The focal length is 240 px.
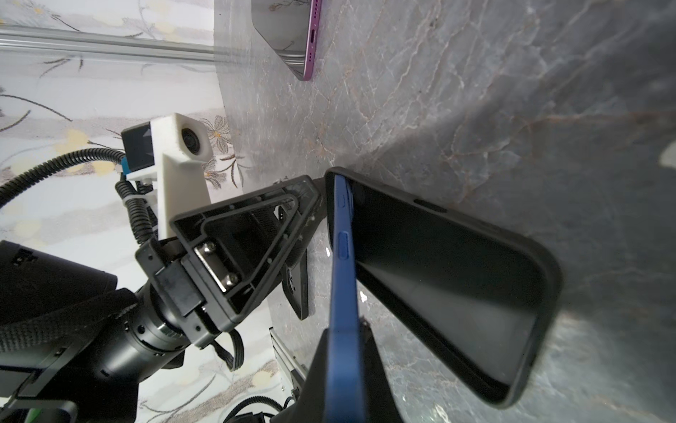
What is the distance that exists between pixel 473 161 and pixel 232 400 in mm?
777

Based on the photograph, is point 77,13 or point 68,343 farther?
point 77,13

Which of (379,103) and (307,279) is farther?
(307,279)

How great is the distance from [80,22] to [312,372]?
2.718 feet

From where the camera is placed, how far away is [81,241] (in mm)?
545

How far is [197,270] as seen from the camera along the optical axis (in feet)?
0.451

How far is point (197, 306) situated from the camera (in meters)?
0.139

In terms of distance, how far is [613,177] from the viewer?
6.4 centimetres

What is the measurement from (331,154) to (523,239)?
144 mm

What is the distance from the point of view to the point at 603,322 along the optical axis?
7.3 cm

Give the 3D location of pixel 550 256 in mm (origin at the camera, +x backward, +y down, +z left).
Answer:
(-80, 14, -72)

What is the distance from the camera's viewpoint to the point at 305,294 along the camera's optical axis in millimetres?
331

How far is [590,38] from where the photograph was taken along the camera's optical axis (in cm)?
6.2

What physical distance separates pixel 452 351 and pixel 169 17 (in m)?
0.790

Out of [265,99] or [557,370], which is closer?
[557,370]

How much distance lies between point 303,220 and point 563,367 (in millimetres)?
126

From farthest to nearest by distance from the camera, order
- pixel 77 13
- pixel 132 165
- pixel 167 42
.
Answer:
pixel 167 42, pixel 77 13, pixel 132 165

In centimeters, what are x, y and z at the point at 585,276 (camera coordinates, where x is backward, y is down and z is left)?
(-7.4, 1.9, -7.8)

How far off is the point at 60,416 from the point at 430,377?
228 millimetres

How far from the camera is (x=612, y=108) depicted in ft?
0.202

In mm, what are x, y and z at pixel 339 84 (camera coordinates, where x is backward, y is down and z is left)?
(-170, -84, -1)

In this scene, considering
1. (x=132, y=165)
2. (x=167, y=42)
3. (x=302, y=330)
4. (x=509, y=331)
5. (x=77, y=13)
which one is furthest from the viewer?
(x=167, y=42)

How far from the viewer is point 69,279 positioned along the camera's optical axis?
0.161 meters
